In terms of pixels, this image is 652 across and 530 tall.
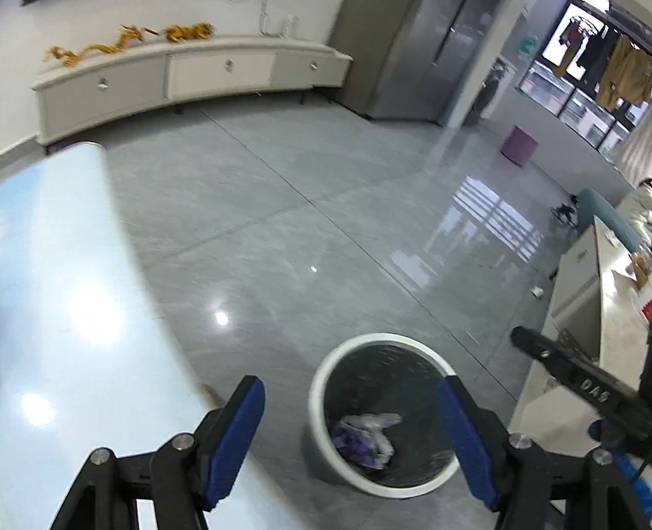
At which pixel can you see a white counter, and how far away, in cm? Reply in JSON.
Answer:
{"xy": [602, 311], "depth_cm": 46.8}

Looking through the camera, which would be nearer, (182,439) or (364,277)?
(182,439)

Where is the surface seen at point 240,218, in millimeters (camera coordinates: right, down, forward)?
(-275, -151, 956)

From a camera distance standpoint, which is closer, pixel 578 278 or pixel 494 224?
pixel 578 278

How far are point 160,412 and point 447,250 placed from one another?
1.16 meters

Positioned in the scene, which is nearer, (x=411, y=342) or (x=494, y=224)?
(x=411, y=342)

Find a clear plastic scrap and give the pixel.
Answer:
(377, 419)

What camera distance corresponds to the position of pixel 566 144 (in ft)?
8.61

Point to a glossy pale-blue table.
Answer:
[55, 361]

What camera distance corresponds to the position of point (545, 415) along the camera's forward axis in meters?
0.46

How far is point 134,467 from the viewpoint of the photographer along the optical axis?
6.0cm

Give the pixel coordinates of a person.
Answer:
(650,200)

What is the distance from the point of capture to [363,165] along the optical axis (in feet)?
4.69

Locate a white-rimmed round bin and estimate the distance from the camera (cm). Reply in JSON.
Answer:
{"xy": [317, 397], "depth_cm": 37.0}

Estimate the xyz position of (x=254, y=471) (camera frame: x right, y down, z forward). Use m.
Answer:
(-0.041, 0.110, 0.137)

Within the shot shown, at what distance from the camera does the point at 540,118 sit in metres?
2.73

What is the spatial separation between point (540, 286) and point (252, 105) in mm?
1842

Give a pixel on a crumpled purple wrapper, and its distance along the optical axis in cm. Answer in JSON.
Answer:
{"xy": [354, 443], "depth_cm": 48.7}

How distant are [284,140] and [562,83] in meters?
3.47

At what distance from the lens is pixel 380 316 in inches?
33.06

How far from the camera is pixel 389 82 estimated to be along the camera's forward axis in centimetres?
170.7

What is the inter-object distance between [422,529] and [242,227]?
95.4cm

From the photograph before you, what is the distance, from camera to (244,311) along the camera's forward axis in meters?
0.74
